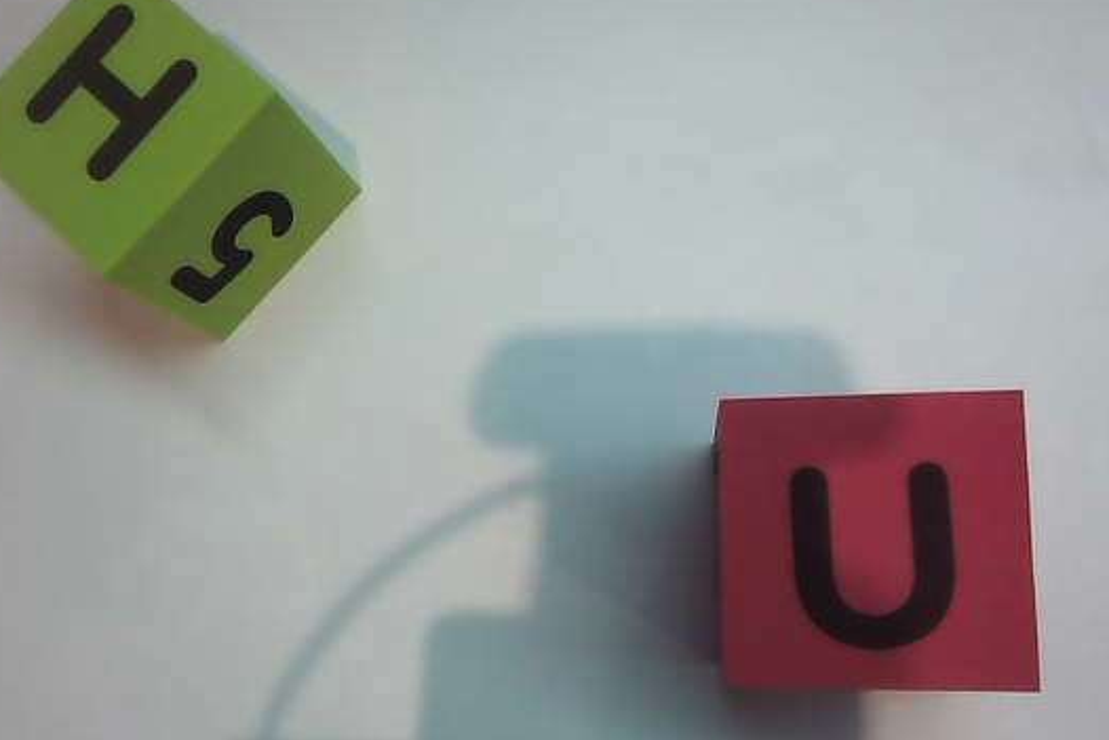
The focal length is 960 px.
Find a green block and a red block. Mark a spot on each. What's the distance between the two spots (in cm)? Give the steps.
Green block: pixel (131, 127), depth ≈ 19.4 cm
Red block: pixel (876, 559), depth ≈ 16.3 cm
Gap across the image ≈ 16.3 cm
Depth gap = 19.4 - 16.3 = 3.1 cm
Total distance = √(gap across the image² + depth gap²) = √(16.3² + 3.1²) = 16.6 cm
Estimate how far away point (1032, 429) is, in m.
0.210
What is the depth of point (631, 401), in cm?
22.4
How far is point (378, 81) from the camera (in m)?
0.243
